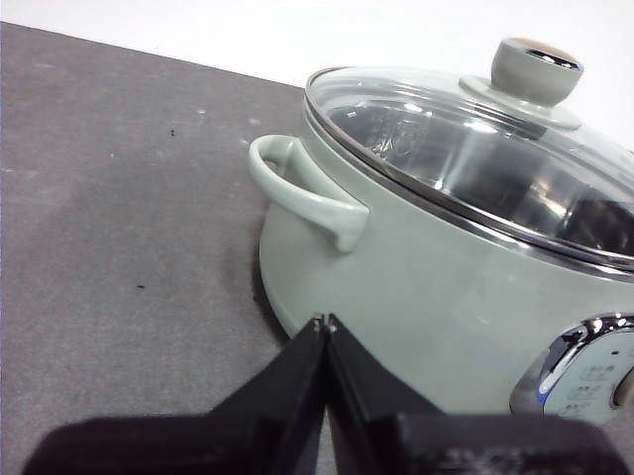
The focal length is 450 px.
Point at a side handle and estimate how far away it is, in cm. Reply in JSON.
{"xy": [302, 189], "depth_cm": 20.7}
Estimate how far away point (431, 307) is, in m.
0.204
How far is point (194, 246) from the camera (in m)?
0.343
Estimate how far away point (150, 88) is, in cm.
57.0
